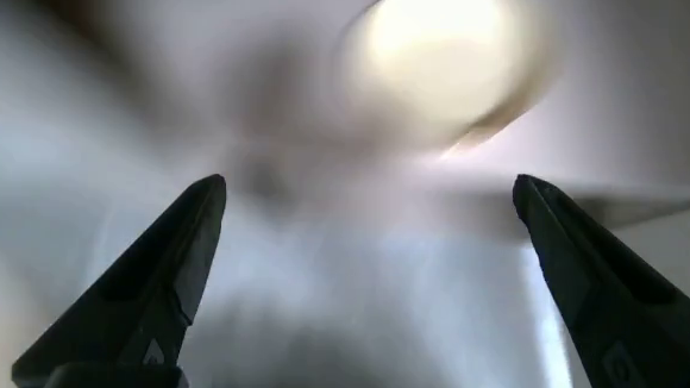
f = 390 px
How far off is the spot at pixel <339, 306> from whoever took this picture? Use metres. 0.687 m
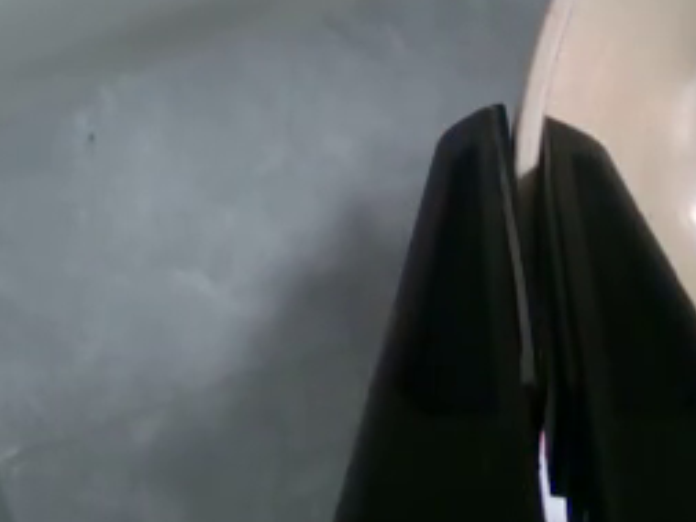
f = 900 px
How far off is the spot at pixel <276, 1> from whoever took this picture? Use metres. 0.523 m
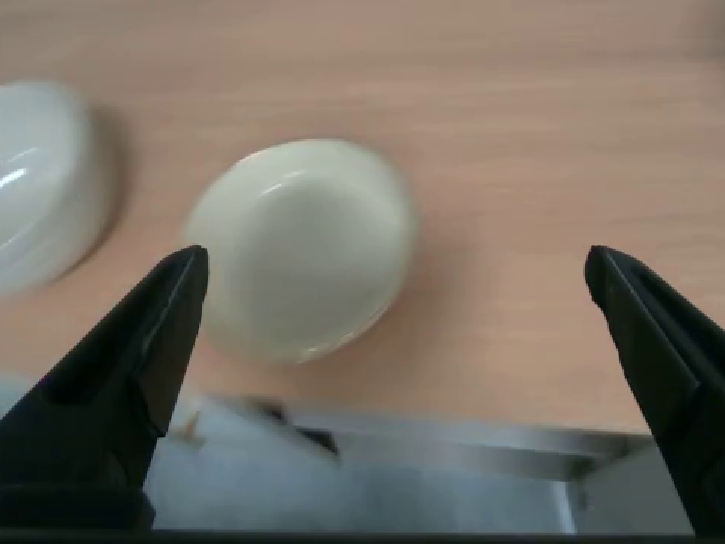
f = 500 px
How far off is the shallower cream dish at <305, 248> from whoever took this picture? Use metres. 0.365 m
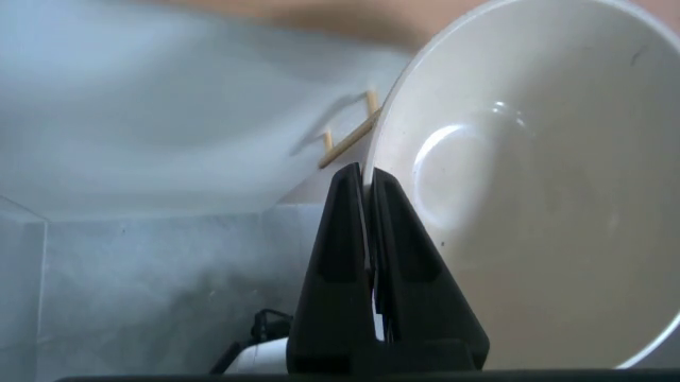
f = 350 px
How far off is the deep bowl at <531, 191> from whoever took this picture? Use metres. 0.167 m
